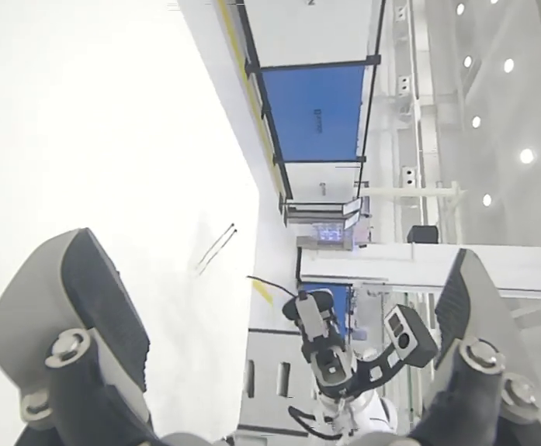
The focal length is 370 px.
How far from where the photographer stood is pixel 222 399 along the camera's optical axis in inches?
26.31

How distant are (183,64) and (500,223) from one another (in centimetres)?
569.4

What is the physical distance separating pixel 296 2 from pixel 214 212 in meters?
2.173

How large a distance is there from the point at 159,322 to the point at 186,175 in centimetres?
20.8

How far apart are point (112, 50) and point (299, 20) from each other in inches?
93.20

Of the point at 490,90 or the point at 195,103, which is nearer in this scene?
the point at 195,103

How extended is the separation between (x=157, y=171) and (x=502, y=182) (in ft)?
18.898

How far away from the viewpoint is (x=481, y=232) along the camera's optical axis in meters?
5.162

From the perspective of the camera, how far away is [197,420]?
552 mm

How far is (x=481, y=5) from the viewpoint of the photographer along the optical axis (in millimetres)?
5530

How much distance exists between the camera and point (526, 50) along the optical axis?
4.698 metres

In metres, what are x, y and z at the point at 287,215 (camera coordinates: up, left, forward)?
(0.088, -0.215, 4.249)

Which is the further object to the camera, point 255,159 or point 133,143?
point 255,159

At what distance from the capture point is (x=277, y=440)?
1.239m

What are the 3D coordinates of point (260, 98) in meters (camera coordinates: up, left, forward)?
(1.050, 0.080, 2.965)

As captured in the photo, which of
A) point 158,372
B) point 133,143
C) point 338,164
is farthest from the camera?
point 338,164

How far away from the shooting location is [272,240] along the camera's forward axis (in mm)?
3725

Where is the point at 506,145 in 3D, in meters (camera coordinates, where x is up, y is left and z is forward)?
(1.121, -3.408, 4.937)

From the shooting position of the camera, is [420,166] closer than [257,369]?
No

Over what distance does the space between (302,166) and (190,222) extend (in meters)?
3.197

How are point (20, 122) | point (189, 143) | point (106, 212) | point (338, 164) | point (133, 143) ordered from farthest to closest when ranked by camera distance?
point (338, 164) → point (189, 143) → point (133, 143) → point (106, 212) → point (20, 122)

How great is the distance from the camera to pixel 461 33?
5965mm

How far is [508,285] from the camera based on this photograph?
12.565 ft
